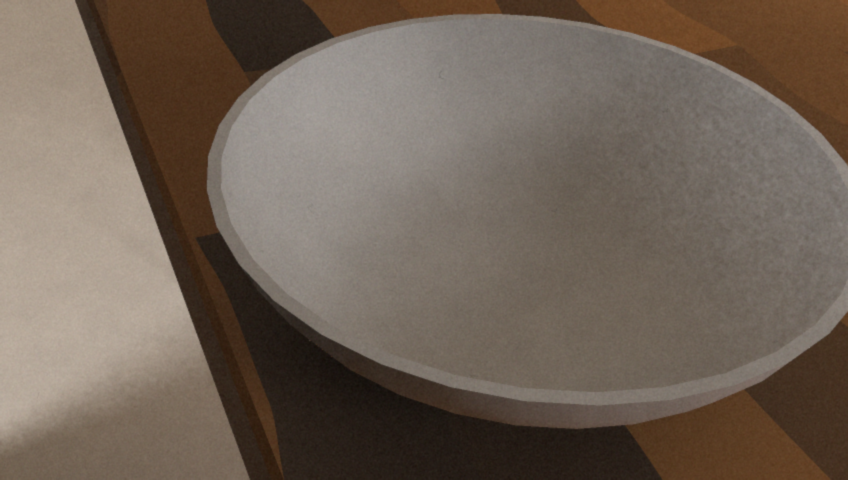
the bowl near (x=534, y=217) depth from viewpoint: 26.7 cm
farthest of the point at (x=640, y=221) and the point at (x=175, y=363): The point at (x=175, y=363)
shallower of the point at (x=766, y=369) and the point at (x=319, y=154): The point at (x=766, y=369)
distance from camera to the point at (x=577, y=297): 24.2 cm
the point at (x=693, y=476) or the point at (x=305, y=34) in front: The point at (x=693, y=476)
